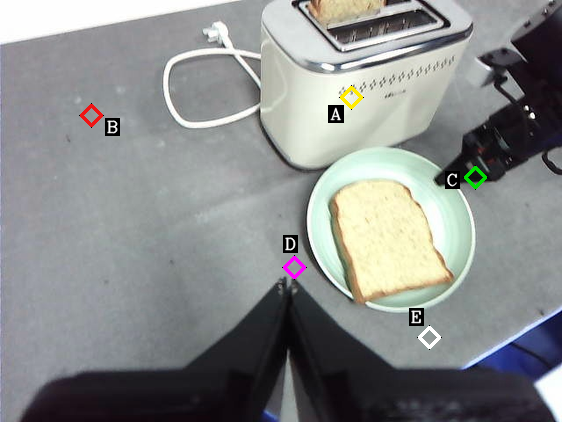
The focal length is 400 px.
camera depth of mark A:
45.5 centimeters.
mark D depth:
48.0 centimeters.
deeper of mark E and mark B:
Mark B.
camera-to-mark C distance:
47.1 centimeters.
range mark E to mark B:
56.2 centimeters.
